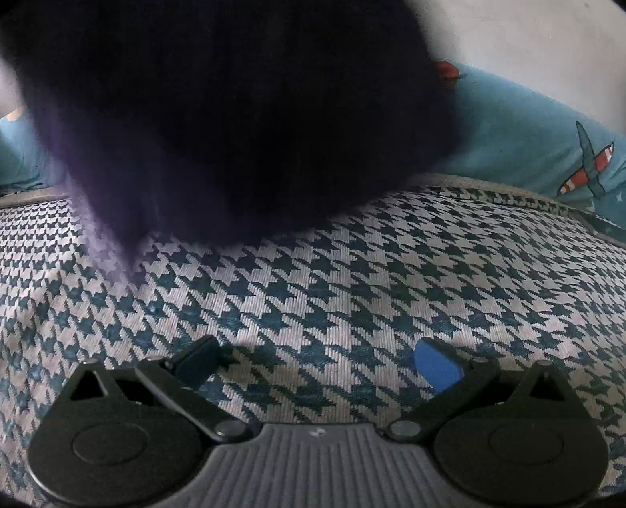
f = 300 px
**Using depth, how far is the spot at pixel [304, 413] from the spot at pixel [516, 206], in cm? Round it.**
Roughly 34 cm.

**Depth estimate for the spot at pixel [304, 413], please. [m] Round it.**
It's about 0.13 m away.

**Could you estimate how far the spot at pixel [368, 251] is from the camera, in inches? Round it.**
Approximately 9 in.

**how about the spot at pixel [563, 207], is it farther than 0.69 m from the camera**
no

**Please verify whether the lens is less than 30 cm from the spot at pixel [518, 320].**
yes

